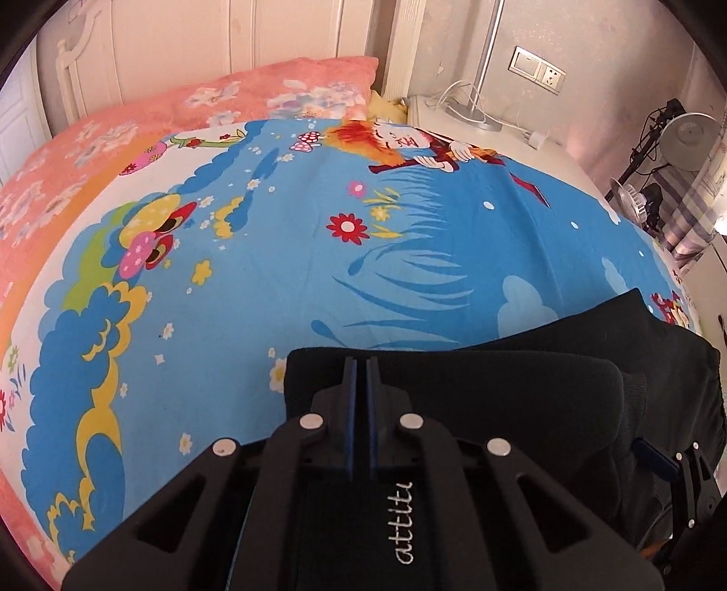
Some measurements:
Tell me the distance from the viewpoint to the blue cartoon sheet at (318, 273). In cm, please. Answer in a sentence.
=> Looking through the camera, the blue cartoon sheet at (318, 273) is about 19.6 cm away.
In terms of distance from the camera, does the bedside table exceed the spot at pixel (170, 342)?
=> yep
